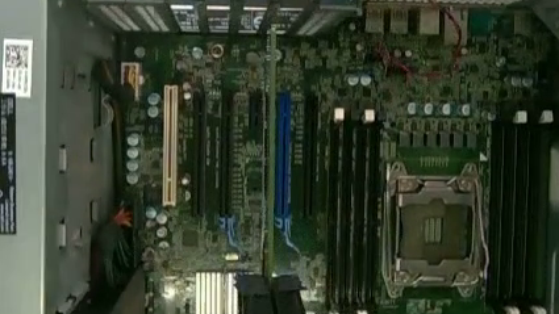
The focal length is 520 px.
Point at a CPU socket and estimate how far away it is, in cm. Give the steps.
Pixel: (434, 235)
Endpoints: (433, 176), (433, 285)
Size in pixels = 285 − 176 = 109 px
Actual size ≈ 8.2 cm
Distance = focal length × actual size ÷ size in pixels = 520 × 8.2 ÷ 109 = 39.1 cm
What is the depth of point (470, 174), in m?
0.391
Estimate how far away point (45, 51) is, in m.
0.234
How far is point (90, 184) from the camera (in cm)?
31.8
